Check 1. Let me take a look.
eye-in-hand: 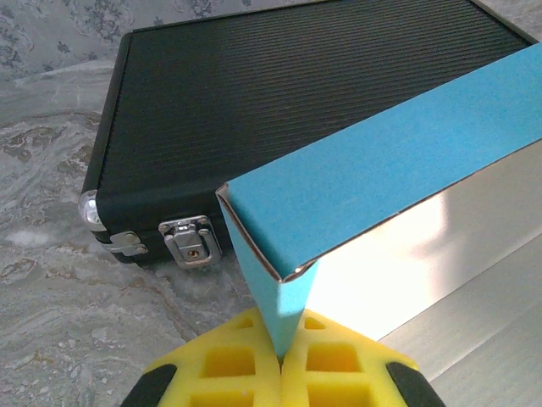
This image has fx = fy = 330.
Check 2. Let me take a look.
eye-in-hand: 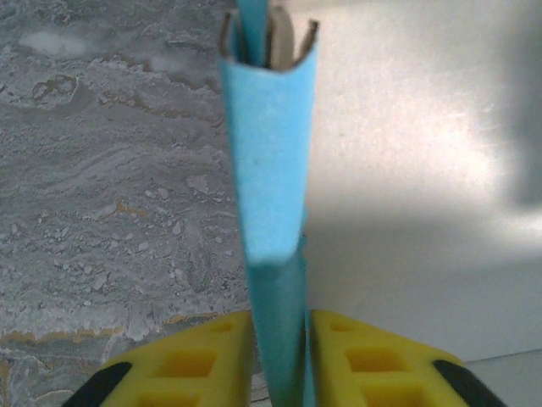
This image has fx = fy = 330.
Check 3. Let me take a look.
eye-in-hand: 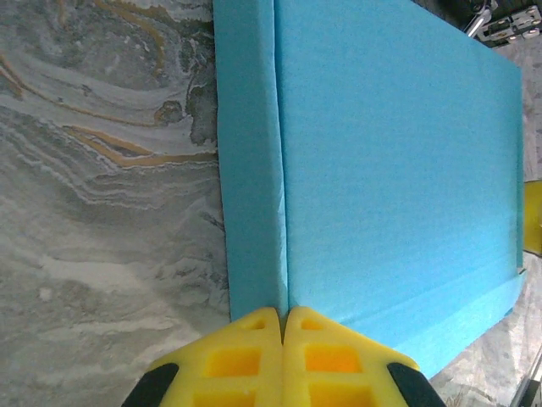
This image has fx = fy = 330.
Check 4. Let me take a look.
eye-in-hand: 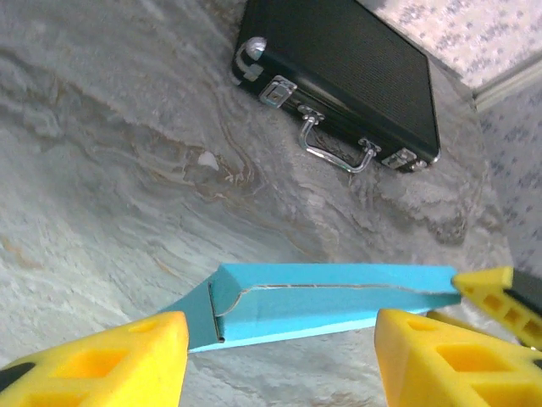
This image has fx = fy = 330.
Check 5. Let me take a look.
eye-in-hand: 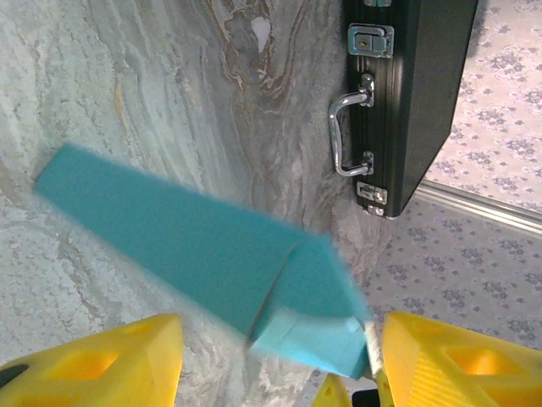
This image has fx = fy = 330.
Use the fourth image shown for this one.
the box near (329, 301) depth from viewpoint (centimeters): 17.8
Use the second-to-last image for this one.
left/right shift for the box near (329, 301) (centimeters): right 2.7
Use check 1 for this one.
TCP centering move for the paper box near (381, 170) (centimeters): right 2.1, up 4.8
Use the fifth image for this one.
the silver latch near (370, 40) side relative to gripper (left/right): right
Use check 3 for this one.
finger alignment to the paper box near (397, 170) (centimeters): right 4.4, up 2.9
